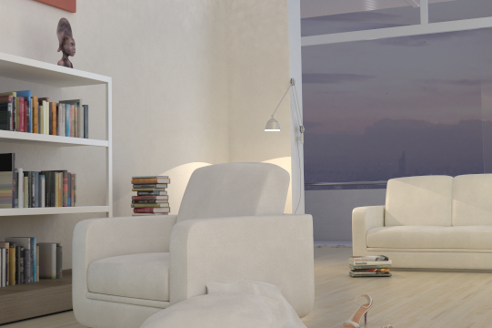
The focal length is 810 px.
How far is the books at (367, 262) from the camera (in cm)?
679.1
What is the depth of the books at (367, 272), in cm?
678.5
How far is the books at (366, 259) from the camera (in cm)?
679.3
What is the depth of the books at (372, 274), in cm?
678.4
